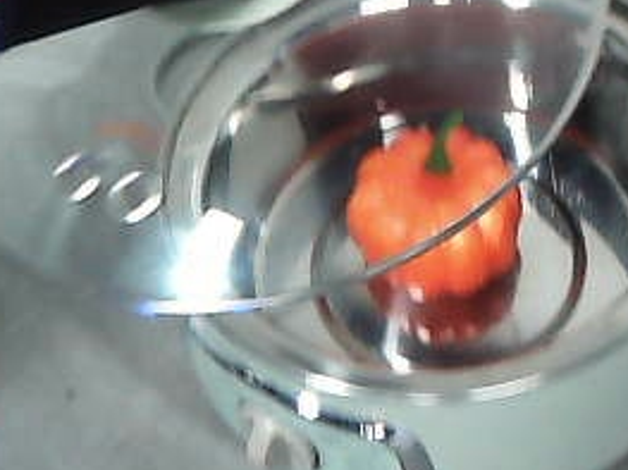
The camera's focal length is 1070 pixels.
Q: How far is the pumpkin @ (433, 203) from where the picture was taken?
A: 475 mm
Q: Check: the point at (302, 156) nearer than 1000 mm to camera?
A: yep
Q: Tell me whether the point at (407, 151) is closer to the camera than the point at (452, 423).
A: nope
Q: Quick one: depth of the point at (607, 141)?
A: 522 mm
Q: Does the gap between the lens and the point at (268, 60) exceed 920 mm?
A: nope
